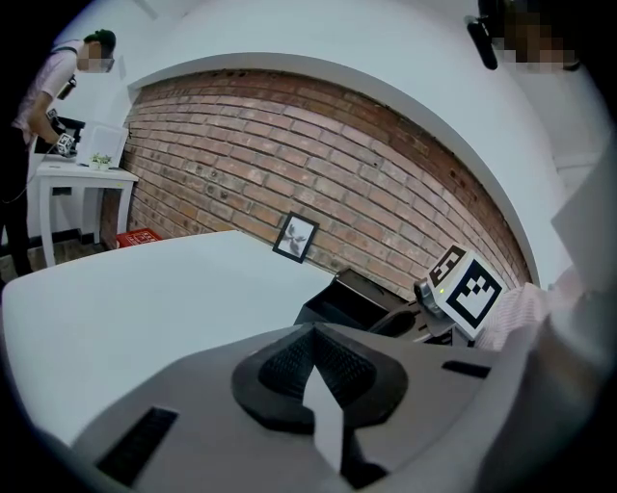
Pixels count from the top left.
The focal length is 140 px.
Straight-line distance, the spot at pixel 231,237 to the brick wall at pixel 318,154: 41.0 cm.
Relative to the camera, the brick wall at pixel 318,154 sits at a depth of 46.5 cm.
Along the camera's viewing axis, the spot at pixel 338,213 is 49.7 cm out.
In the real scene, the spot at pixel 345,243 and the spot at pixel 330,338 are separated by 45.0 cm, point to point.
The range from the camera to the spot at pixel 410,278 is 52.6 cm.
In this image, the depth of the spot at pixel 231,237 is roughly 42.7 cm.
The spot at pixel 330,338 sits 8.5 cm from the camera.
